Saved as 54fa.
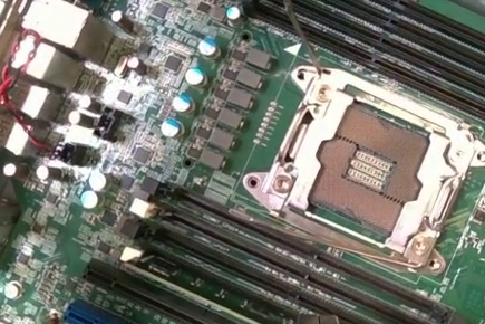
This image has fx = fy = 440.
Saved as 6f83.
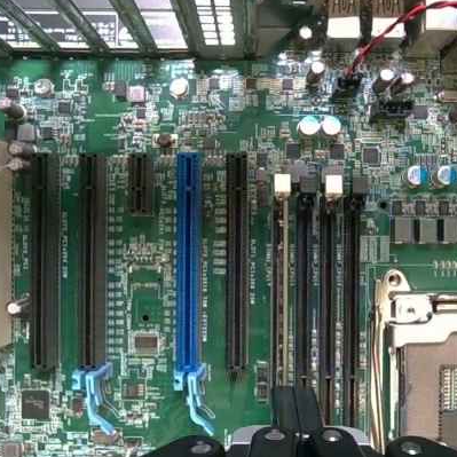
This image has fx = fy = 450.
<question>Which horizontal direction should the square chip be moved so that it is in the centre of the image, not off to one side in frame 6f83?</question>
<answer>Right</answer>
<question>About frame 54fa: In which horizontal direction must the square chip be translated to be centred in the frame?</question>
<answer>Left</answer>
